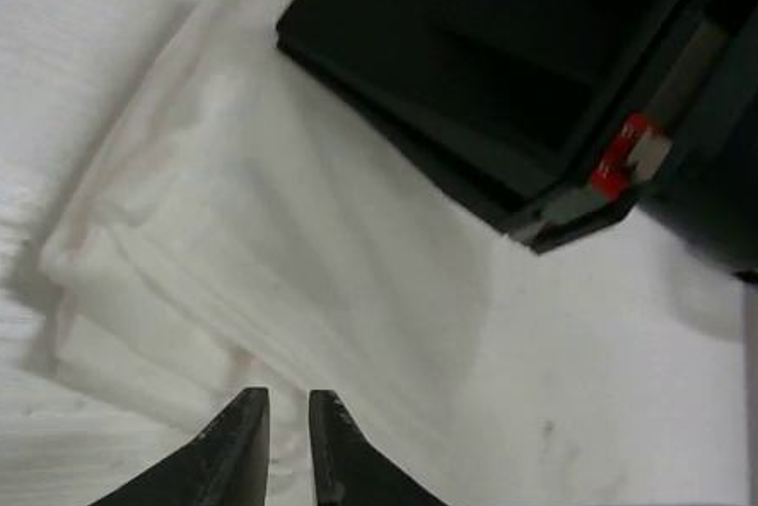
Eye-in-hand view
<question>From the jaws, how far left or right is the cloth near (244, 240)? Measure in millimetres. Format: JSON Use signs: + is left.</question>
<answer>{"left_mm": 15}</answer>
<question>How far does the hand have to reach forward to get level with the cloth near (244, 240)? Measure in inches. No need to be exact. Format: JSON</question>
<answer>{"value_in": 3}</answer>
